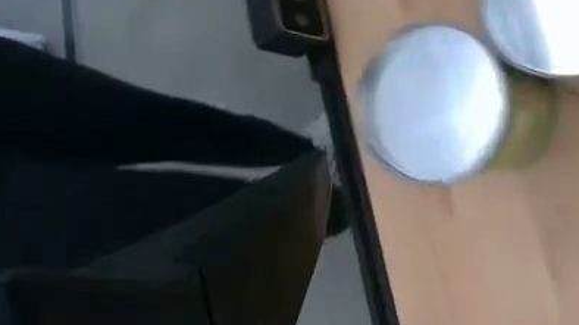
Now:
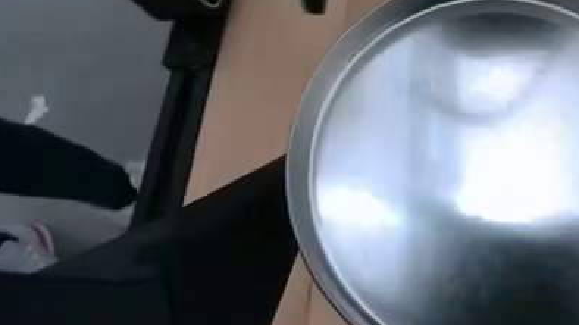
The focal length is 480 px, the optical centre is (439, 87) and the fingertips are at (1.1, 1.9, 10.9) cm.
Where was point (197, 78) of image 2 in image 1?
[335, 82]
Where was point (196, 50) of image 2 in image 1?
[328, 67]
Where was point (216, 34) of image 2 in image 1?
[333, 52]
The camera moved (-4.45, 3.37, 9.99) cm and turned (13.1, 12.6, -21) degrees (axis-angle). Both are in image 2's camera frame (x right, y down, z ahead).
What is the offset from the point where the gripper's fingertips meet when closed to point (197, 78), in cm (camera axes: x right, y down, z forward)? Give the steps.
In image 1: (335, 82)
Lens distortion: small
With the camera's turn undone = (335, 82) rotated by (-13.1, -12.6, 21) degrees = (205, 134)
Shift in y = 134 - 78 = 56 px
Pixels from centre = 134 - 87 = 47 px
Depth = (focal length × move down - pixels from centre × move ahead) / shift = (480 × 3.37 - 47 × 9.99) / 56 = (1617.6 - 469.53) / 56 = 1148.07 / 56 = 20.5 cm
Right of the camera = (x - centre x) × depth / focal length = (197 - 439) × 20.5 / 480 = -10.3 cm
Down from the camera = (y - centre y) × depth / focal length = (78 - 87) × 20.5 / 480 = -0.4 cm
From the fingertips = (right, down, depth) - fingertips = (-10.3, -0.4, 20.5) - (1.1, 1.9, 10.9) = (-11.4, -2.3, 9.6) cm
Would the fingertips close on that exact spot? no
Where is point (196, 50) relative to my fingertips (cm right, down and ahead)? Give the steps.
In image 1: (328, 67)
Lens distortion: small
With the camera's turn undone = (328, 67) rotated by (-13.1, -12.6, 21) degrees = (205, 116)
Shift in y = 116 - 50 = 66 px
Pixels from centre = 116 - 87 = 29 px
Depth = (focal length × move down - pixels from centre × move ahead) / shift = (480 × 3.37 - 29 × 9.99) / 66 = (1617.6 - 289.71) / 66 = 1327.89 / 66 = 20.1 cm
Right of the camera = (x - centre x) × depth / focal length = (196 - 439) × 20.1 / 480 = -10.2 cm
Down from the camera = (y - centre y) × depth / focal length = (50 - 87) × 20.1 / 480 = -1.5 cm
From the fingertips = (right, down, depth) - fingertips = (-10.2, -1.5, 20.1) - (1.1, 1.9, 10.9) = (-11.3, -3.4, 9.2) cm
Would the fingertips close on that exact spot? no
